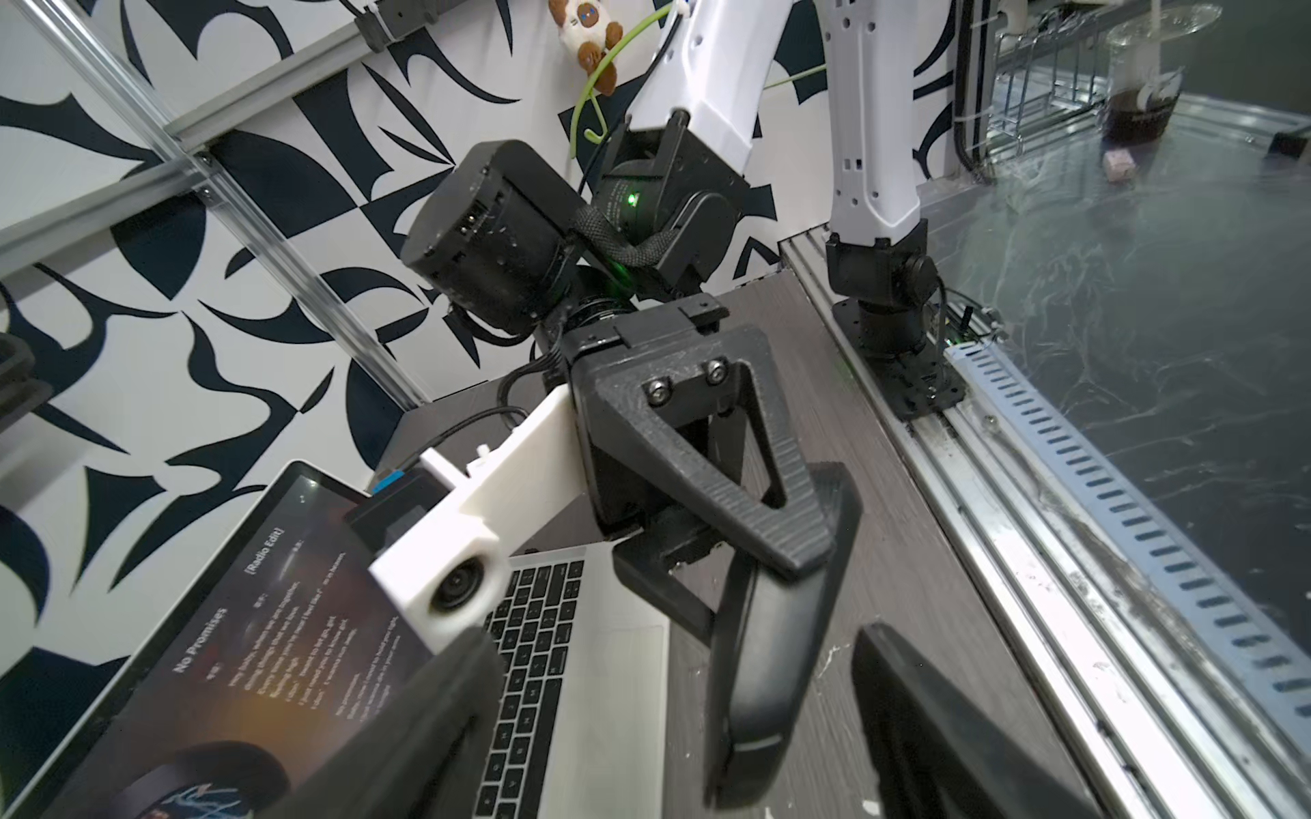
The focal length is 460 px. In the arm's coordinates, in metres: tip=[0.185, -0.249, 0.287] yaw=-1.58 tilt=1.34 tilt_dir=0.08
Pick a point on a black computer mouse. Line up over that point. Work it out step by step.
Black computer mouse: pixel (772, 639)
Spot straight below the gripper: (701, 688)
Gap right in the picture ≈ 0.020 m
Gap up in the picture ≈ 0.006 m
Picture right, in the arm's axes = (cos(yaw), sin(yaw)) = (cos(-1.58), sin(-1.58)) = (-0.009, -1.000)
Picture up, in the arm's axes = (-sin(yaw), cos(yaw)) = (1.000, -0.009)
Move = gap right × picture right + gap up × picture up = 0.020 × (-0.009, -1.000) + 0.006 × (1.000, -0.009) = (0.006, -0.020) m
New position = tip + move = (0.185, -0.249) + (0.006, -0.020) = (0.191, -0.269) m
Distance to move = √(0.006² + (-0.020)²) = 0.021 m
Lined up to begin with (within 0.02 m)? 0.021 ≥ 0.02, so no
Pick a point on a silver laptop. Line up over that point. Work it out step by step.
Silver laptop: pixel (588, 675)
Spot straight below the gripper: (701, 688)
Gap right in the picture ≈ -0.175 m
Gap up in the picture ≈ 0.103 m
Picture right, in the arm's axes = (cos(yaw), sin(yaw)) = (cos(-1.58), sin(-1.58)) = (-0.009, -1.000)
Picture up, in the arm's axes = (-sin(yaw), cos(yaw)) = (1.000, -0.009)
Move = gap right × picture right + gap up × picture up = -0.175 × (-0.009, -1.000) + 0.103 × (1.000, -0.009) = (0.105, 0.174) m
New position = tip + move = (0.185, -0.249) + (0.105, 0.174) = (0.290, -0.075) m
Distance to move = √(0.105² + 0.174²) = 0.203 m
Lined up to begin with (within 0.02 m)? 0.203 ≥ 0.02, so no
